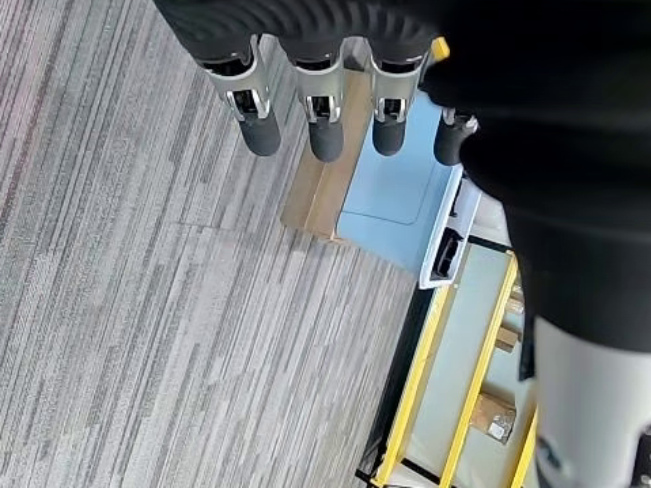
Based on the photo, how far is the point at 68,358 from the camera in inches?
25.03

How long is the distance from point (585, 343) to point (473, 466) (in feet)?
7.87

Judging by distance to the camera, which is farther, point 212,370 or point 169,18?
point 212,370

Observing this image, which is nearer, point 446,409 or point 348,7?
point 348,7

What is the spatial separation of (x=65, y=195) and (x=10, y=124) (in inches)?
4.03

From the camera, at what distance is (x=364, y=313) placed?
1.62m

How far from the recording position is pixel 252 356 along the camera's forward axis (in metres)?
1.03

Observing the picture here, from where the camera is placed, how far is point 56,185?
1.783 ft

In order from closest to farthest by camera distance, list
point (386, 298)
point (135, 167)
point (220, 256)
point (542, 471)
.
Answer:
1. point (542, 471)
2. point (135, 167)
3. point (220, 256)
4. point (386, 298)

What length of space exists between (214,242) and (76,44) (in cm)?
38.4

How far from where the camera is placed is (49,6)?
0.47 metres

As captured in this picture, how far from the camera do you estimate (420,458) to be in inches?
86.09

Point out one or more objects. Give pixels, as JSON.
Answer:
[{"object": "box", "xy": [400, 181]}]

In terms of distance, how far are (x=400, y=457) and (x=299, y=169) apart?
1784 mm

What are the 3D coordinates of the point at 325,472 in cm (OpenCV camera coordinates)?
(0.3, 92.3, 171.8)

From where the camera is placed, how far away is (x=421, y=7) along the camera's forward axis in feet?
0.20

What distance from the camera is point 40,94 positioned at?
19.53 inches

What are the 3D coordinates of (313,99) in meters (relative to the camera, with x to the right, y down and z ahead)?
(-0.004, -0.054, 0.158)
